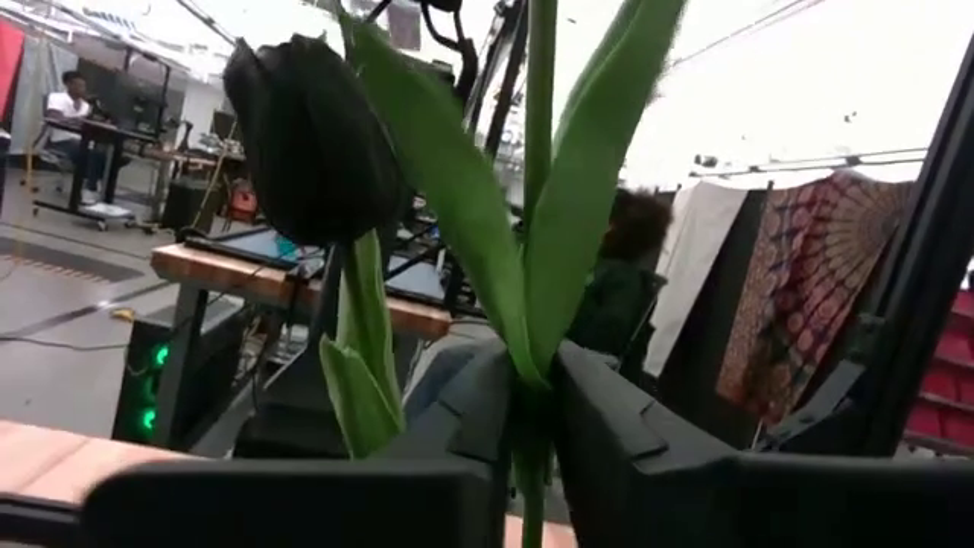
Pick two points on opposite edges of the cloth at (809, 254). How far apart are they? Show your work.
True size ≈ 131.0 cm
Endpoints: (731, 400), (853, 172)
Apparent size = √((853 - 731)² + (400 - 172)²) = 259 px
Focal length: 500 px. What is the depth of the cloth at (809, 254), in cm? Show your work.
Distance = focal length · true size / apparent size = 500 · 131.0 / 259 = 252.9 cm
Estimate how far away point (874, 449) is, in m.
0.326
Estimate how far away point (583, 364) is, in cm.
9.0
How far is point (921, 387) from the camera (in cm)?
32.2
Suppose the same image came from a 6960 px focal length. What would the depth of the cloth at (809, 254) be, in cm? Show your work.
Distance = focal length · true size / apparent size = 6960 · 131.0 / 259 = 3520.3 cm
